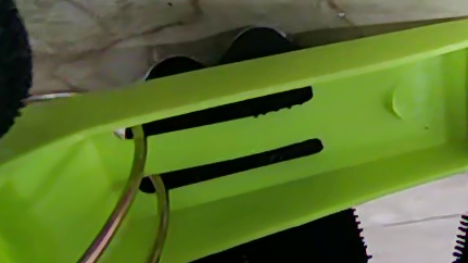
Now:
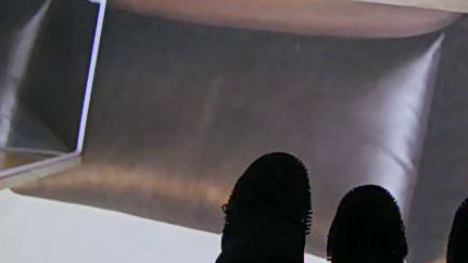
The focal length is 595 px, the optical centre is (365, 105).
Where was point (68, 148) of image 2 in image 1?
out of view
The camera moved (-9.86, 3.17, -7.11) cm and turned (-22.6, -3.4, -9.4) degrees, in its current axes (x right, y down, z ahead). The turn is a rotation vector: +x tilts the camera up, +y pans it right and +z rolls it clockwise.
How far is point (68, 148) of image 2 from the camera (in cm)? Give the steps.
Same point in image 1: out of view, so can't triangulate
Depth by eye: about 54.4 cm
